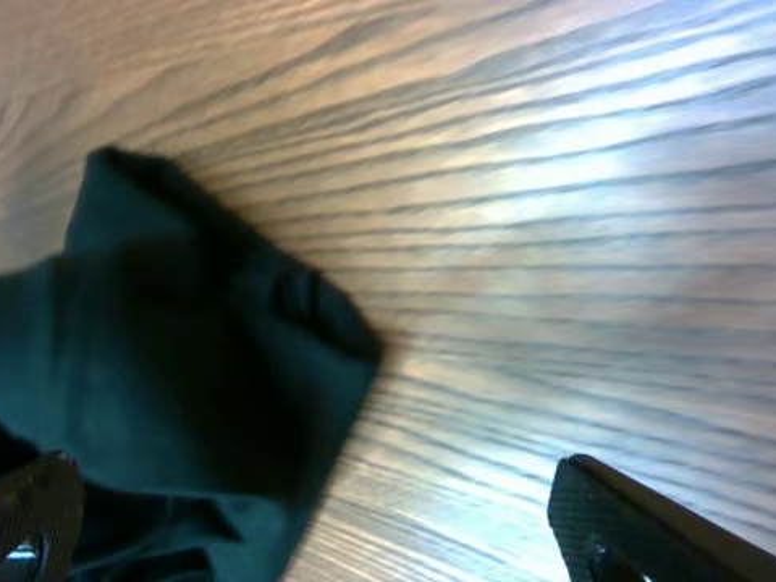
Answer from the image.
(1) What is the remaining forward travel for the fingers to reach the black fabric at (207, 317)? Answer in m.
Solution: about 0.100 meters
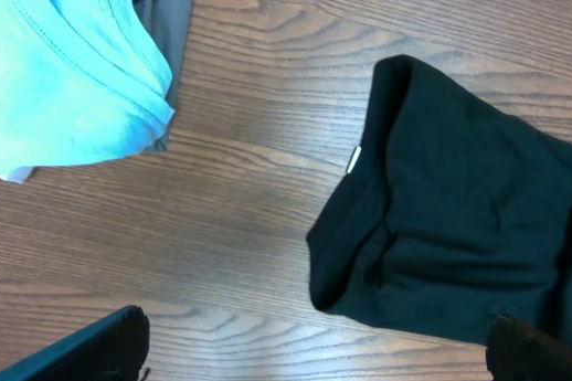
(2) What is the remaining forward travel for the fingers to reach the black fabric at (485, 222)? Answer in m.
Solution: about 0.222 meters
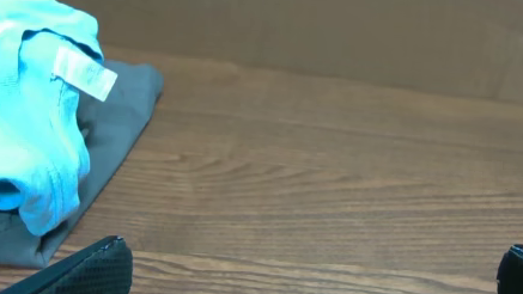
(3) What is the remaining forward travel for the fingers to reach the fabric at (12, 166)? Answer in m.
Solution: about 0.123 meters
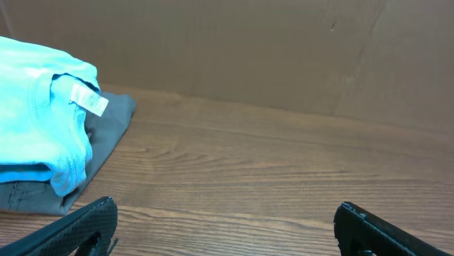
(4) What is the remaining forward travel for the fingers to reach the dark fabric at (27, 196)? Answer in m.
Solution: about 0.118 meters
